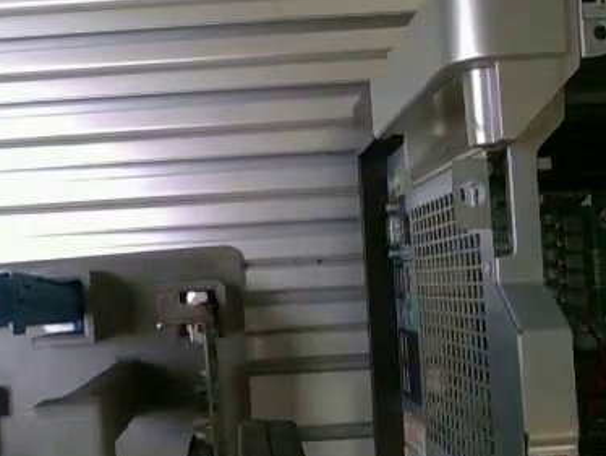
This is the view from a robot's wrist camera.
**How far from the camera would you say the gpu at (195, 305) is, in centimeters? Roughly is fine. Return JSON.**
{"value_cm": 24}

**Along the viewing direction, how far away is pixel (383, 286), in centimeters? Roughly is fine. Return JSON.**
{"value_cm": 36}

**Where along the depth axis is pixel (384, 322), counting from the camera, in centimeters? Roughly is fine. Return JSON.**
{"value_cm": 36}

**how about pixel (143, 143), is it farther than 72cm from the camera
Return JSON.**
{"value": false}

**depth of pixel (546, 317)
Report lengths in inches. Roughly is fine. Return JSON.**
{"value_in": 8}

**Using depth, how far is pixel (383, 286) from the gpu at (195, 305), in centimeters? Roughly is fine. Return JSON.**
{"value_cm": 15}

